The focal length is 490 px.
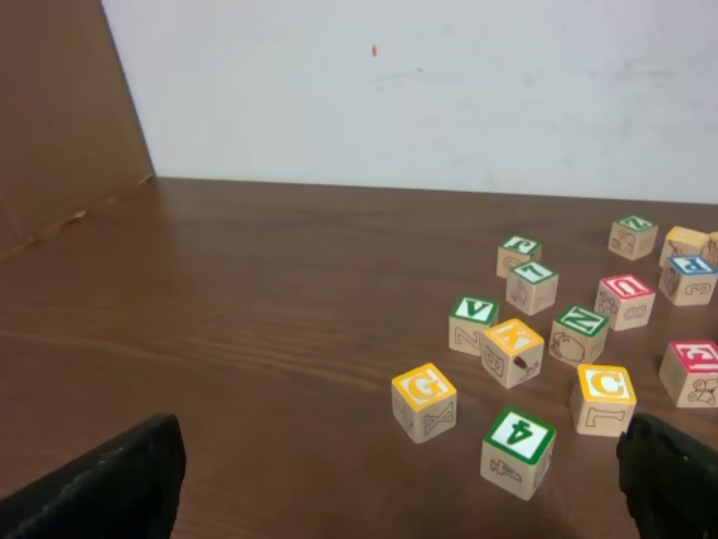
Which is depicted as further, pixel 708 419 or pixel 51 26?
pixel 51 26

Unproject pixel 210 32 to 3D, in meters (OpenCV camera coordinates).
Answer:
(-0.183, -0.293, 0.614)

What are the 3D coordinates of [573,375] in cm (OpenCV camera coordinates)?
(14.9, 7.3, 32.6)

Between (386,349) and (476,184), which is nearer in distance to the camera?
(386,349)

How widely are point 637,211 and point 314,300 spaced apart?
14.81 inches

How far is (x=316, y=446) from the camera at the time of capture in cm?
29.8

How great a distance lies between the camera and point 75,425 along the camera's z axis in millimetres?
335

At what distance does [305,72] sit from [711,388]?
1.738 ft

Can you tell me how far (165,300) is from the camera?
0.46 meters

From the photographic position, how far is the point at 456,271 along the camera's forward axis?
1.479 feet

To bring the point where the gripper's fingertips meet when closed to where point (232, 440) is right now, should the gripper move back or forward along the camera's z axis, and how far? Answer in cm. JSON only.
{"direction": "forward", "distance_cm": 21.5}

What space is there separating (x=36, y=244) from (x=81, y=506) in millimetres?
610

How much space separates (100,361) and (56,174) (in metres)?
0.33

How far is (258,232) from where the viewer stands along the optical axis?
55.9cm

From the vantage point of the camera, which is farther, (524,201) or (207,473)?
(524,201)

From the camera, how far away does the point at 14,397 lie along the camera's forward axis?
0.36 m

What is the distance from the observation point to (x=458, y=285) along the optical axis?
17.06 inches

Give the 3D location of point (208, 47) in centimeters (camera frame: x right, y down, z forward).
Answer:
(-18.7, -27.9, 62.4)

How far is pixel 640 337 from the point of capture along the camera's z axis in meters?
0.35

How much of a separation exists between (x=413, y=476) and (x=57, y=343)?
0.32 metres

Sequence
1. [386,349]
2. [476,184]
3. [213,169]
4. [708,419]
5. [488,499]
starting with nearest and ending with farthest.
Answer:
[488,499] < [708,419] < [386,349] < [476,184] < [213,169]

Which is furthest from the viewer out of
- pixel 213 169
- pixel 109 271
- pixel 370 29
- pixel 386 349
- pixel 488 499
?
pixel 213 169

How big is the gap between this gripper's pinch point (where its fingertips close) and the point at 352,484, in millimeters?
200

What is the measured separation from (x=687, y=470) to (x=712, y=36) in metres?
0.55

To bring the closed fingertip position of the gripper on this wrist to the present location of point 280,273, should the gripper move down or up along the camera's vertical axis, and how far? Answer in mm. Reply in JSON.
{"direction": "up", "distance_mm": 30}

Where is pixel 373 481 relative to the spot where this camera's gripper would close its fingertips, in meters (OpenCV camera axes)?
(0.002, 0.086, 0.179)

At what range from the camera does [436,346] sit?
14.35 inches
